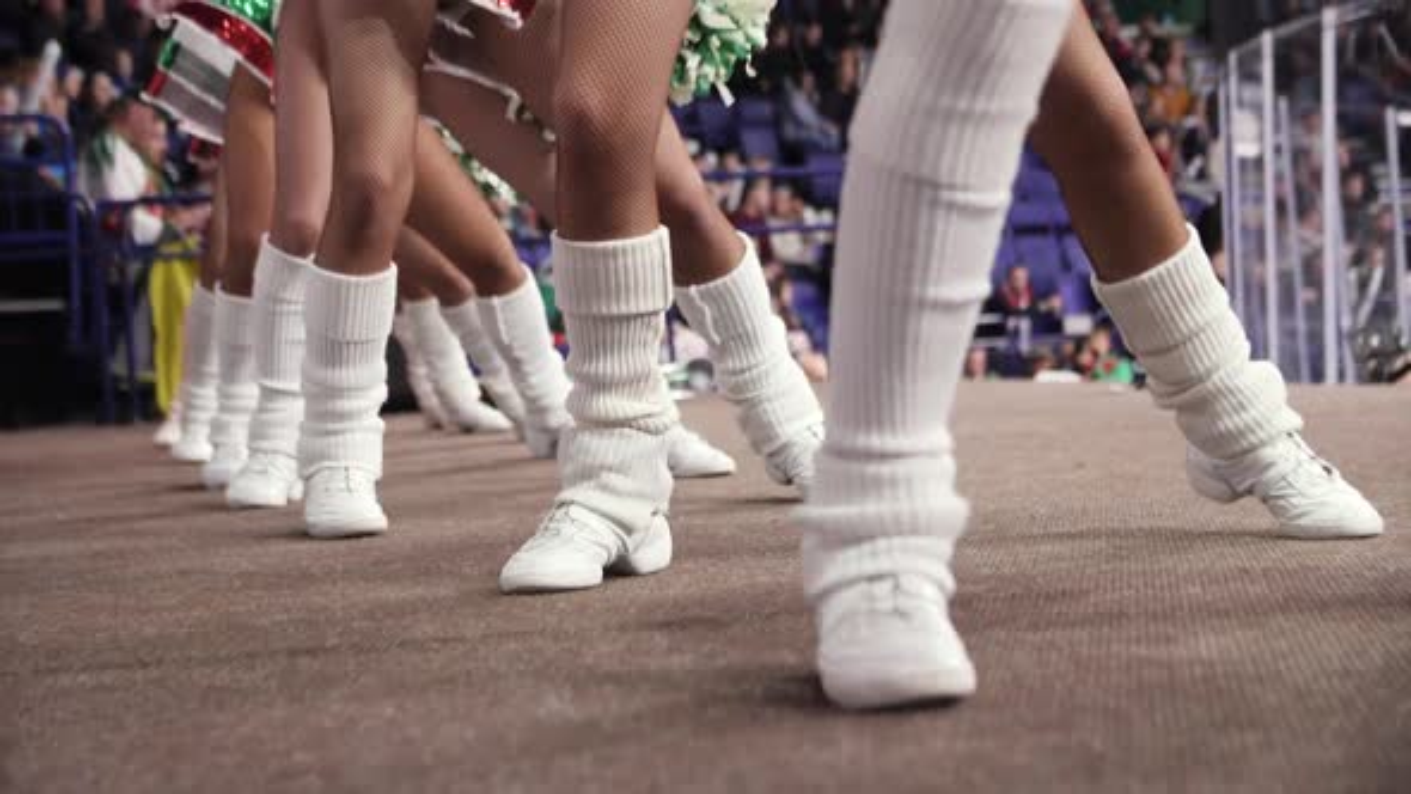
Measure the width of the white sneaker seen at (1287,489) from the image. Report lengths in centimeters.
Approx. 10.6 centimeters
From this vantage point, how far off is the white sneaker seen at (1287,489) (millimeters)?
Approx. 3032 millimeters
